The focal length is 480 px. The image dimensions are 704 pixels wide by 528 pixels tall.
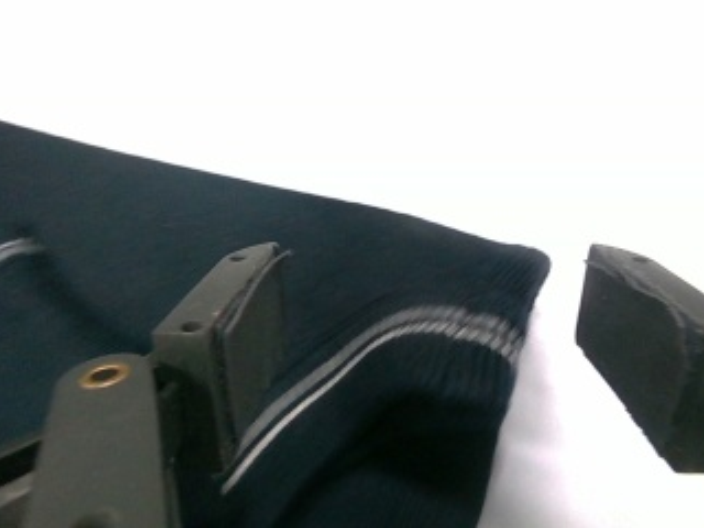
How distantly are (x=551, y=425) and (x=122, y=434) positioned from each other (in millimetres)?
112

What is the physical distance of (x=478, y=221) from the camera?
0.178 m

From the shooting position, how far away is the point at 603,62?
23.0 centimetres

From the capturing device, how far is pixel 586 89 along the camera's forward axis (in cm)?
21.9

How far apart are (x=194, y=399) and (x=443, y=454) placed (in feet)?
0.214

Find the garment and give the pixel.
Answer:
(412, 320)

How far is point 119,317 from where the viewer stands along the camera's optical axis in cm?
16.7

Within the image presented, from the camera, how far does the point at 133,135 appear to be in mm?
236

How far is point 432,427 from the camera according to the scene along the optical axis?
0.115 m

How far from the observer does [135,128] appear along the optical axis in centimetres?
23.9

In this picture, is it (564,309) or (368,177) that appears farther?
(368,177)

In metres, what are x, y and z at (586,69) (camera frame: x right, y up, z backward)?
(0.117, 0.097, -0.228)

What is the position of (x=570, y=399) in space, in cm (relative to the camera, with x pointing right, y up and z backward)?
(6.3, -3.9, -13.3)

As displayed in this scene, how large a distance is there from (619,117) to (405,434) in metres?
0.175

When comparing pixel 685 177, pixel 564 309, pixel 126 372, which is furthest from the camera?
pixel 685 177

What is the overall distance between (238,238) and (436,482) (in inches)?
4.30

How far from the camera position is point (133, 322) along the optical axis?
16.4cm

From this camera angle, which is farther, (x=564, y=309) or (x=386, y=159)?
(x=386, y=159)
